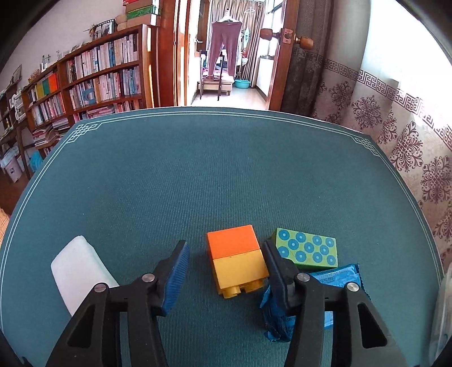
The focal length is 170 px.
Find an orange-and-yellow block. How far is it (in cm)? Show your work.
Location: (237, 260)
Endpoints: (211, 267), (262, 254)
Size in the image = √((262 − 211)² + (267 − 254)²) = 53 px
Actual size ≈ 3.3 cm
Distance from the camera = focal length × actual size / size in the image = 170 × 3.3 / 53 = 10.6 cm
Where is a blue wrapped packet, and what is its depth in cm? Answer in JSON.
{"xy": [336, 278], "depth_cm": 10.4}
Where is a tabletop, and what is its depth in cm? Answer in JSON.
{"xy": [198, 175], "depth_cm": 18.8}
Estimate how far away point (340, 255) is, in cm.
13.9
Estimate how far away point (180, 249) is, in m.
0.10
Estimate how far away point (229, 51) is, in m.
1.78
